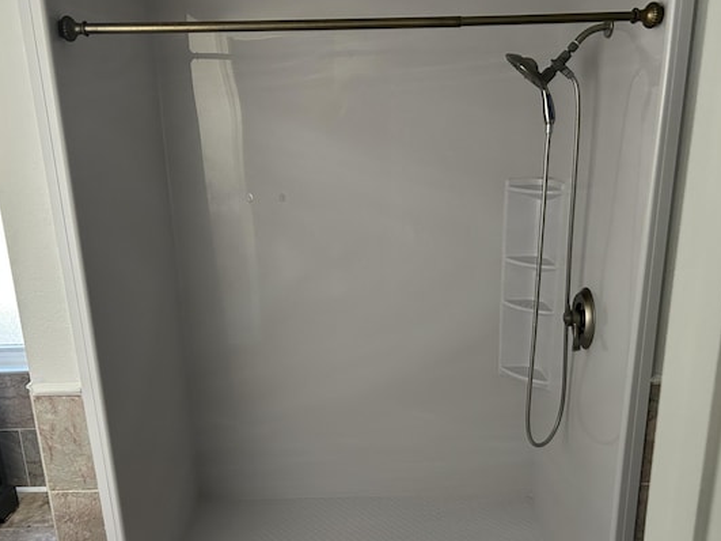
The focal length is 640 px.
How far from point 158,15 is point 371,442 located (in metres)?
1.78

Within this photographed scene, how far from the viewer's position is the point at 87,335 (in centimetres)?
161

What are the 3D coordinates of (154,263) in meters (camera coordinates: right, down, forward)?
(-0.69, -0.02, 2.15)

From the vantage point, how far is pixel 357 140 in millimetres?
2309

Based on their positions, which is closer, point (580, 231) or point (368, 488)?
point (580, 231)

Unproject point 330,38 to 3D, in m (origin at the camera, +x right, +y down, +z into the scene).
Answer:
(-0.10, -0.79, 2.23)

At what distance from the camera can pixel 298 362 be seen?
2.53 metres

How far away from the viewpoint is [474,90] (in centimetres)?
226

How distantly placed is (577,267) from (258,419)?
1372 millimetres

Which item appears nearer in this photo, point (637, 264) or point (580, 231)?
point (637, 264)

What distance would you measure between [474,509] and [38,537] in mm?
1799

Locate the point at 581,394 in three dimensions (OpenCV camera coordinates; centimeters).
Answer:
(70, 39, 203)

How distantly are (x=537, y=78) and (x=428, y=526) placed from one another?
5.49 ft

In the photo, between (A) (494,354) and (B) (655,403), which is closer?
(B) (655,403)

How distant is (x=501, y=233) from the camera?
2.38 m

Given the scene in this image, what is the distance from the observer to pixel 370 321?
248cm

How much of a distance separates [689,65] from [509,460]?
5.62 feet

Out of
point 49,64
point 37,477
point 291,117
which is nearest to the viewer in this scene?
point 49,64

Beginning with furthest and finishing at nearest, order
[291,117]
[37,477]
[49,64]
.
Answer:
[37,477] → [291,117] → [49,64]

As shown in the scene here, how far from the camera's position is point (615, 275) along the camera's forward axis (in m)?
1.75

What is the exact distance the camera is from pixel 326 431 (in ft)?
8.57

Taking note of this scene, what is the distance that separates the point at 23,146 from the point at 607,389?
64.3 inches

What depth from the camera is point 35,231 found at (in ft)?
5.11
